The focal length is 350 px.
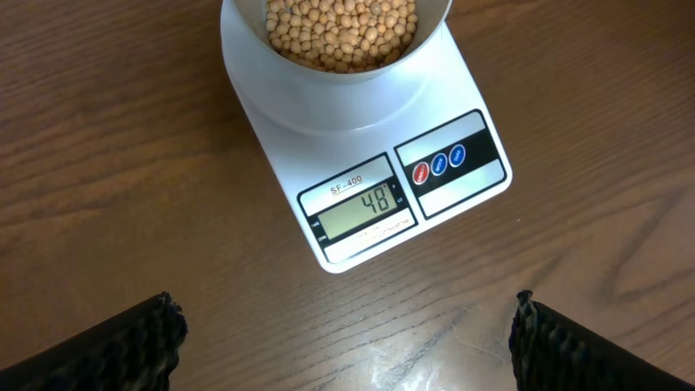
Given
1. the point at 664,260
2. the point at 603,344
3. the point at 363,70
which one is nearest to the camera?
the point at 603,344

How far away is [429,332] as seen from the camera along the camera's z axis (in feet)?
0.84

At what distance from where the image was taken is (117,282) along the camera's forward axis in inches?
9.62

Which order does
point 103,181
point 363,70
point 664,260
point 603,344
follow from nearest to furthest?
point 603,344, point 363,70, point 103,181, point 664,260

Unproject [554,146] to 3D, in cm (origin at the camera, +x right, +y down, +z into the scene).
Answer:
(15.7, -3.8, 27.1)

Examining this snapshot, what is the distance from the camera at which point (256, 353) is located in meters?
0.25

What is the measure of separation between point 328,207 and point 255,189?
58mm

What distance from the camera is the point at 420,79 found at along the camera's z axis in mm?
235

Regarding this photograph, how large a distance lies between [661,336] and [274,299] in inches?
11.70

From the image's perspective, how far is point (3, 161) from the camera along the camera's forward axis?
0.24 metres

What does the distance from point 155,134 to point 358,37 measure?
158mm

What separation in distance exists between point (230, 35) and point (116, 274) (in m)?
0.18

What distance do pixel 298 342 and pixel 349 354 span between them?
38mm

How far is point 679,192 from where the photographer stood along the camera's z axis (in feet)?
0.91

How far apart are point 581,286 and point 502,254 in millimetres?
67

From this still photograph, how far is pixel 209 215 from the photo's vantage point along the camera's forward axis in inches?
9.88

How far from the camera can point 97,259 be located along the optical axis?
244 millimetres

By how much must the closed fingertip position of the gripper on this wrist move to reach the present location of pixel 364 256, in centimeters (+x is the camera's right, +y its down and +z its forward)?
(1.0, 0.8, 14.6)

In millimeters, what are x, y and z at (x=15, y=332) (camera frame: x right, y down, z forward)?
(-228, 93, 238)

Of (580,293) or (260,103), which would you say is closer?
(260,103)

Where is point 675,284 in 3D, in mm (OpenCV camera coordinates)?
(254, 69, 272)

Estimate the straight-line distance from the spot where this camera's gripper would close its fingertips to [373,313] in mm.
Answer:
169

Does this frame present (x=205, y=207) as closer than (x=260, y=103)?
No

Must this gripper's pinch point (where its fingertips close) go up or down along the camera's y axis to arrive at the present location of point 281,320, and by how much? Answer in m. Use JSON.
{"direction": "down", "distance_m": 0.056}

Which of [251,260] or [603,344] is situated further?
[251,260]

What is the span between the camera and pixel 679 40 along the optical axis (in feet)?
0.93

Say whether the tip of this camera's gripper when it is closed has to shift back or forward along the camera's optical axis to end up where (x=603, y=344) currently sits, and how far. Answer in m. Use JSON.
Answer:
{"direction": "back", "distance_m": 0.025}
